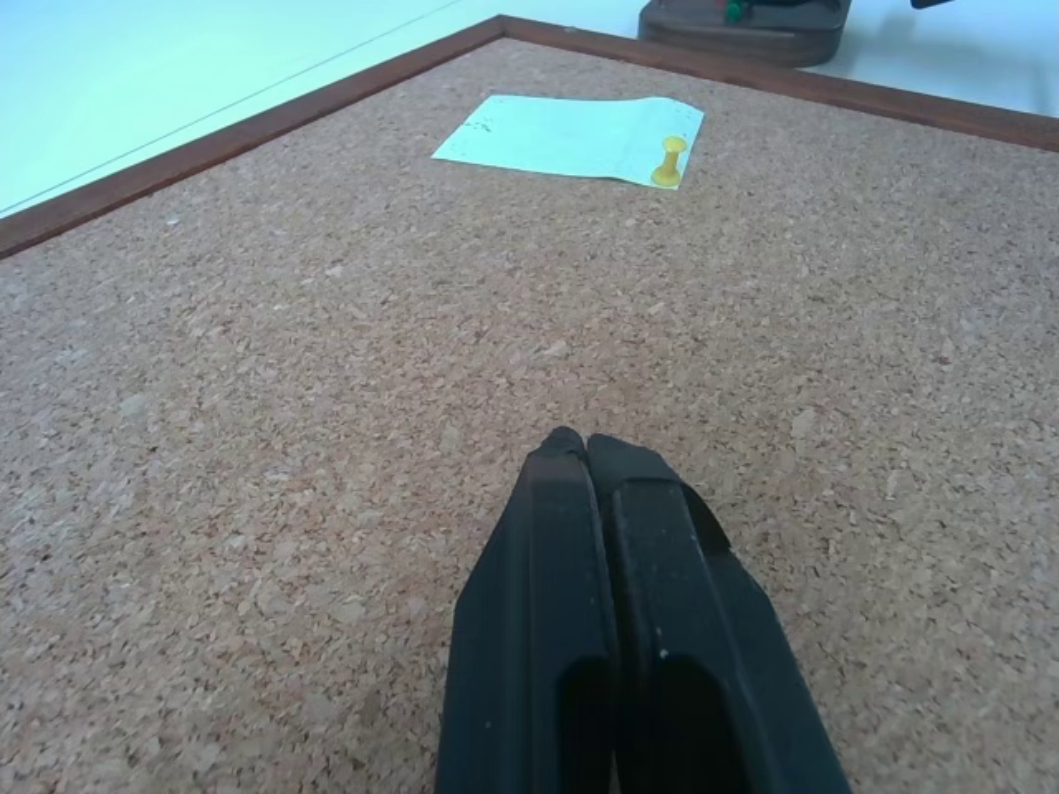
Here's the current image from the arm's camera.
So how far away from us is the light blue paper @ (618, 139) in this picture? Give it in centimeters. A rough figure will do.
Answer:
20
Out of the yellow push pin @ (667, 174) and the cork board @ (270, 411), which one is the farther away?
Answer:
yellow push pin
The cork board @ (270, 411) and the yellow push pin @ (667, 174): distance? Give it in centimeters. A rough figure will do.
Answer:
13
